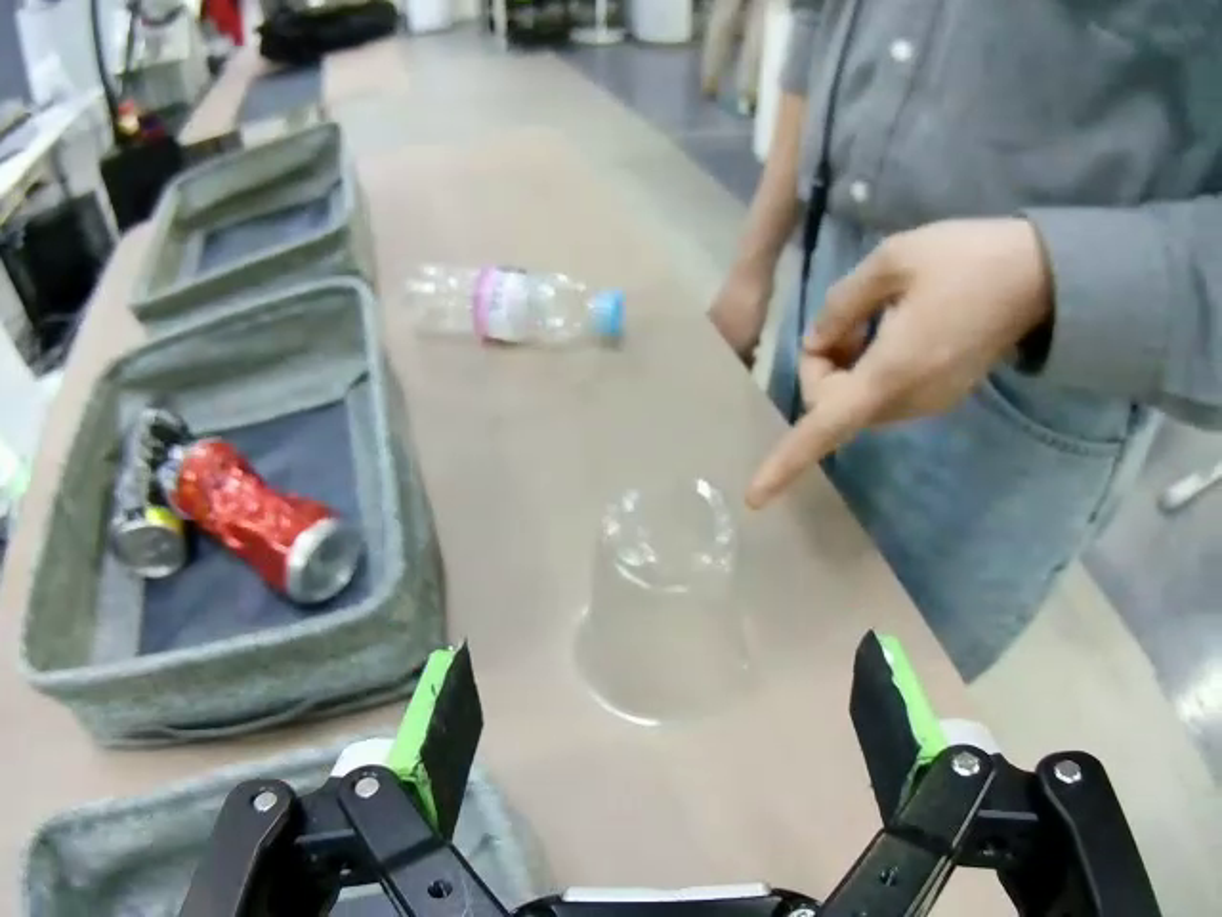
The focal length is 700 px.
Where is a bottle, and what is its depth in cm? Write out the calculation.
Pixel: (493, 304)
Opposite edges: (514, 343), (516, 270)
Apparent span = √((516 − 514)² + (343 − 270)²) = 73 px
Actual span ≈ 5.5 cm
Distance = focal length × actual span ÷ apparent span = 700 × 5.5 ÷ 73 = 52.7 cm
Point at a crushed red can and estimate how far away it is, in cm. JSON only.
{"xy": [294, 543], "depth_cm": 33.8}
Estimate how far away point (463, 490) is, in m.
0.44
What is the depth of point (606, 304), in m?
0.51
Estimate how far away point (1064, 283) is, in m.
0.24
